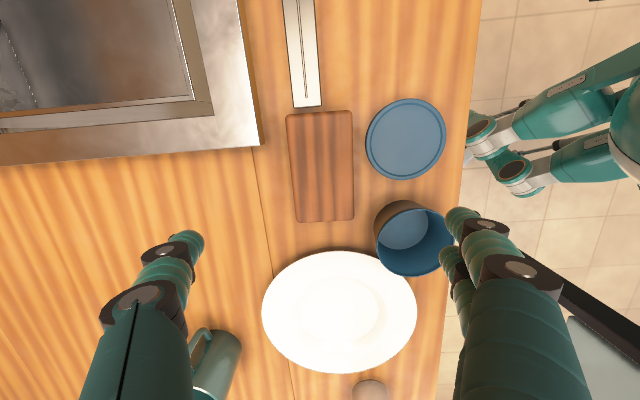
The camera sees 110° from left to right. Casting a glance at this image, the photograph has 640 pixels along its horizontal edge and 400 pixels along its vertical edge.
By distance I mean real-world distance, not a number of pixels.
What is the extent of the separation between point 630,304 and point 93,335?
2636mm

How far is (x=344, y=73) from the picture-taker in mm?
270

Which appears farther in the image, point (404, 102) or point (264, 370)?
point (264, 370)

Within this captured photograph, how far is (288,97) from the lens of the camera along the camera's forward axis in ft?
0.919

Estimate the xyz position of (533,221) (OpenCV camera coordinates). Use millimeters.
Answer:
(1208, 122, 1279)

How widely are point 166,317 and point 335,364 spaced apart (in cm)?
42.5

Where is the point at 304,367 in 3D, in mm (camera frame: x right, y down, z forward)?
(-27, 297, 400)

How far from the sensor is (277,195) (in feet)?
1.052

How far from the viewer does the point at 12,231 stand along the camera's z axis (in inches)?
13.76

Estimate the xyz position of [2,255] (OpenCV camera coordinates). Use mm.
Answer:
(-511, 89, 364)

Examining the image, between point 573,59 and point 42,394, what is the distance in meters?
2.097

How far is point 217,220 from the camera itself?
335 millimetres

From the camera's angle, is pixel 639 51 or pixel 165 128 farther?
pixel 639 51

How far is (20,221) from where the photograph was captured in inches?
13.53

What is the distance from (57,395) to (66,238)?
0.397 meters

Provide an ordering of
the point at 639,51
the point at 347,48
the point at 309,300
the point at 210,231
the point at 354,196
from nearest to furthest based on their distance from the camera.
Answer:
1. the point at 347,48
2. the point at 354,196
3. the point at 210,231
4. the point at 309,300
5. the point at 639,51

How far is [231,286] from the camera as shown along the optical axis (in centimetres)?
37.2

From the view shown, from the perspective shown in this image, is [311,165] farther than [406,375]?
No

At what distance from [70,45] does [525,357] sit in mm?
713

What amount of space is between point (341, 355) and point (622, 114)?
654 mm

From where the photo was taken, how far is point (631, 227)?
1276 millimetres

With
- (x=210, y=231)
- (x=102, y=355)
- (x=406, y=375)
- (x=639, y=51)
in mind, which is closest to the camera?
(x=102, y=355)

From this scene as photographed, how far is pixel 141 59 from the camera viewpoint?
431mm
